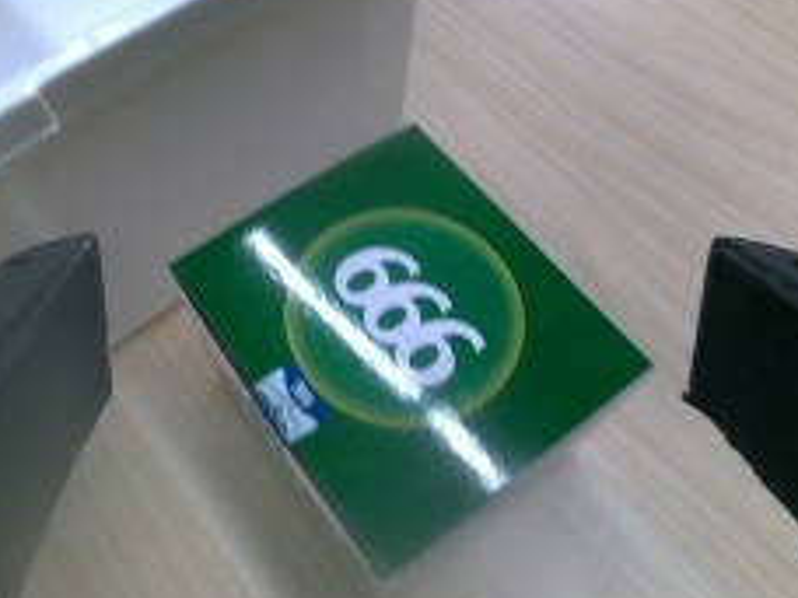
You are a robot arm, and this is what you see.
**Question:** I'd like to know the width of the green box. [cm]
**Answer:** 7.2 centimetres

**Question:** How far away from the viewer does the green box sit in cm?
**Answer:** 16.6 centimetres

